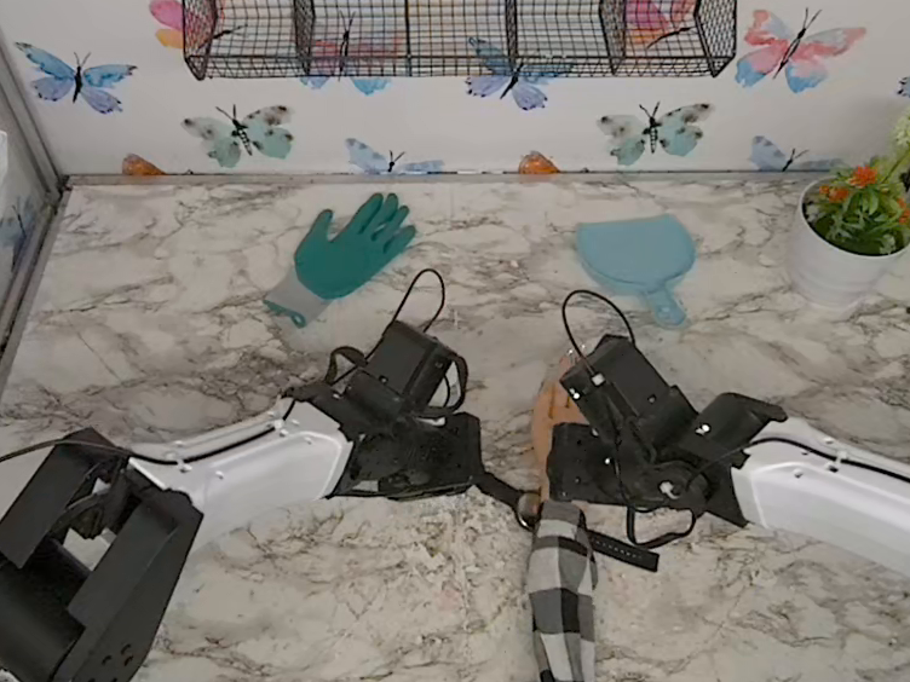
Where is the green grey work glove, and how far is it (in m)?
(328, 266), 1.135 m
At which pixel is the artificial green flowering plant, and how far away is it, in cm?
(847, 207), 97.4 cm
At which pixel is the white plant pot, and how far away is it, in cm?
(854, 243), 103.1 cm
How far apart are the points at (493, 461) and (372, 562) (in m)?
0.17
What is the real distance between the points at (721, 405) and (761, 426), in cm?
3.7
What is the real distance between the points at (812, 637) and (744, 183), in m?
0.60
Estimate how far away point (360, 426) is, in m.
0.67
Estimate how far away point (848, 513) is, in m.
0.54
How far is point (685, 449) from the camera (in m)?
0.62
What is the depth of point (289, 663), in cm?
84.2
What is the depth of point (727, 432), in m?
0.63
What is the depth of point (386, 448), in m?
0.70
